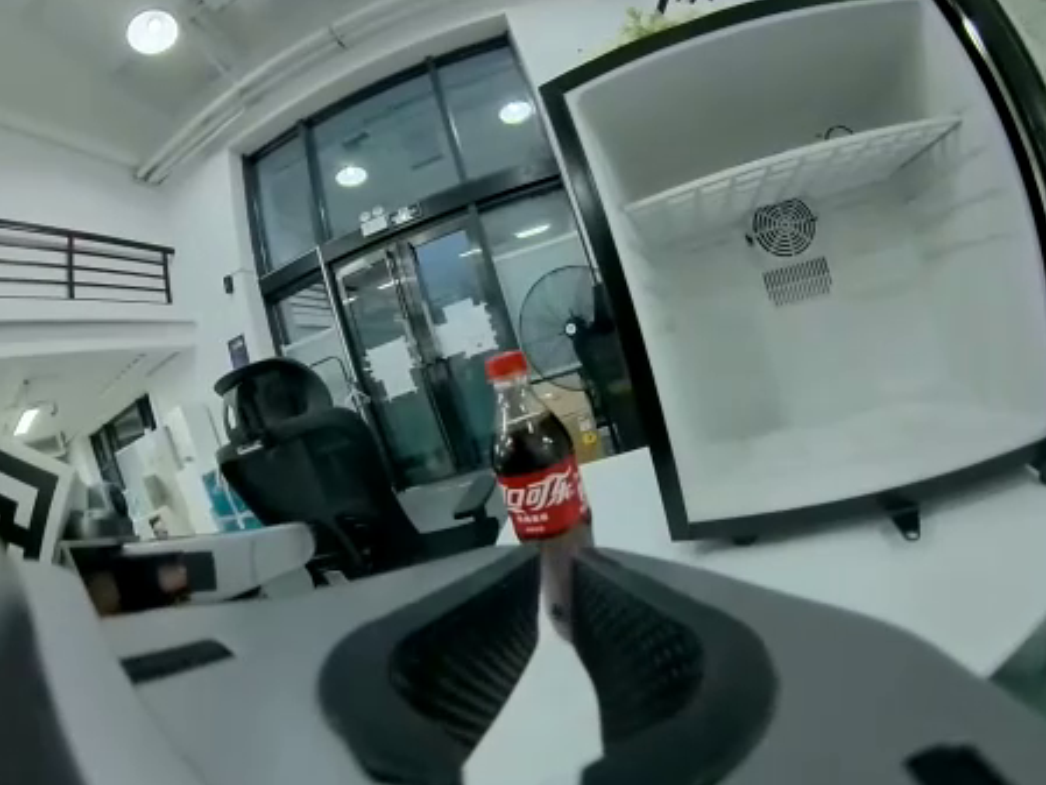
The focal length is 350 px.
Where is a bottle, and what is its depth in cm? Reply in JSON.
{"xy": [534, 460], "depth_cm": 23.6}
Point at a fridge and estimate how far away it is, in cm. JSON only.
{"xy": [828, 194], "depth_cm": 36.2}
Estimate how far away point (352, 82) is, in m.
2.847
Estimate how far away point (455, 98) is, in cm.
305.5
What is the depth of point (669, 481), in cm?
30.9
